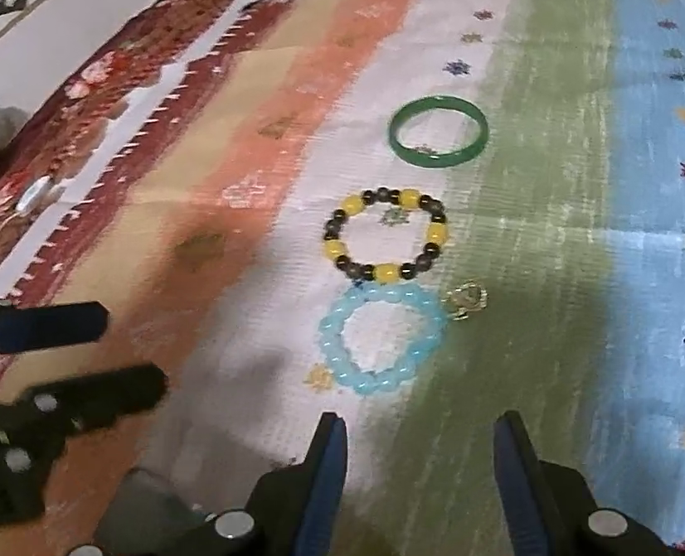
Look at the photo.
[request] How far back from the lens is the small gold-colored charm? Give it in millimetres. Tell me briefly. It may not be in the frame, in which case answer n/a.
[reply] Estimated at 267 millimetres.
